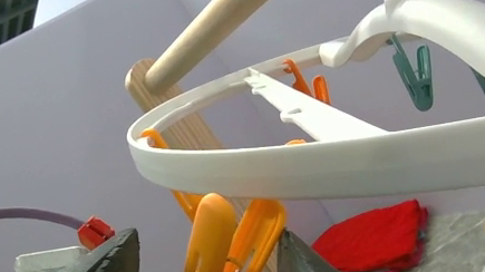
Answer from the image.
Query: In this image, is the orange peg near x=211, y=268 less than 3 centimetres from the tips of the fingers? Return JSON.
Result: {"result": true}
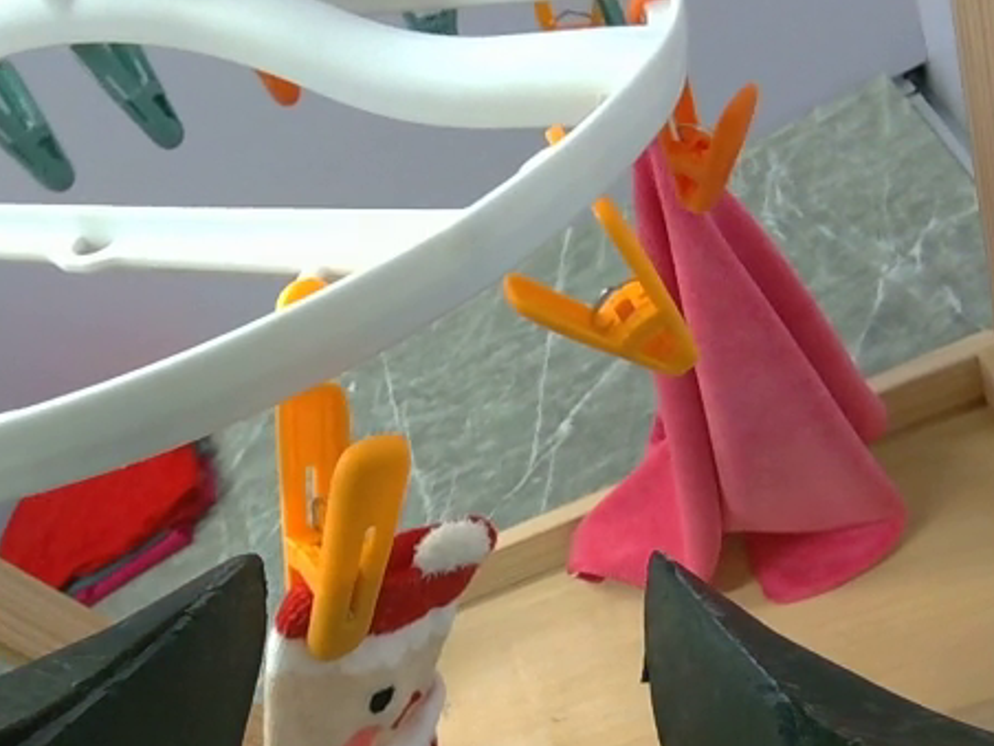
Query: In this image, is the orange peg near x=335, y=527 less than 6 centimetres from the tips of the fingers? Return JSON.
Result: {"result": true}
